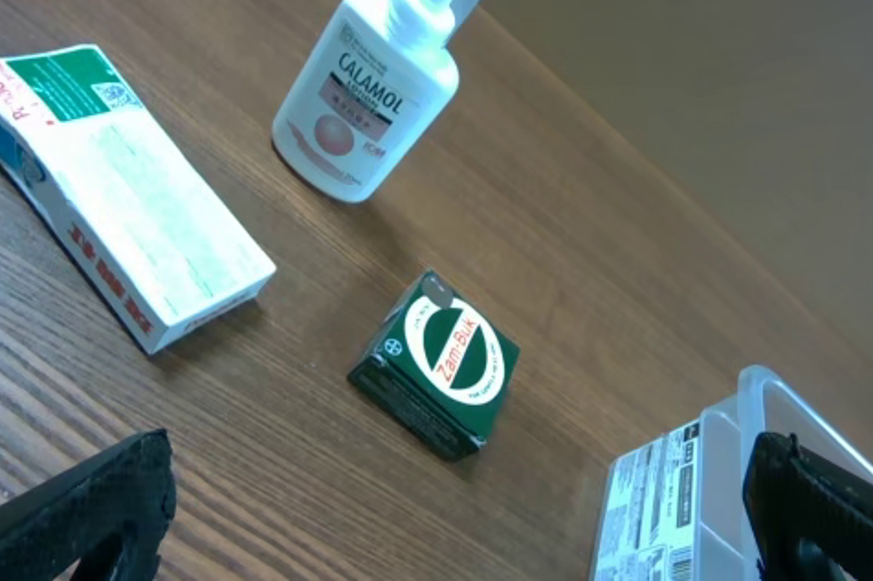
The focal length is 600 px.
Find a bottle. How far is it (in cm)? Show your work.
Location: (375, 87)
Edges: (331, 20), (449, 98)
Apparent span = sqrt((449 - 331)^2 + (98 - 20)^2) = 141 px
Actual span: about 6.1 cm
Distance = focal length * actual span / apparent span = 600 * 6.1 / 141 = 26.0 cm
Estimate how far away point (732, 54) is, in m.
0.542
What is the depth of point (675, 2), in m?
0.531
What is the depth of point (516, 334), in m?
0.340
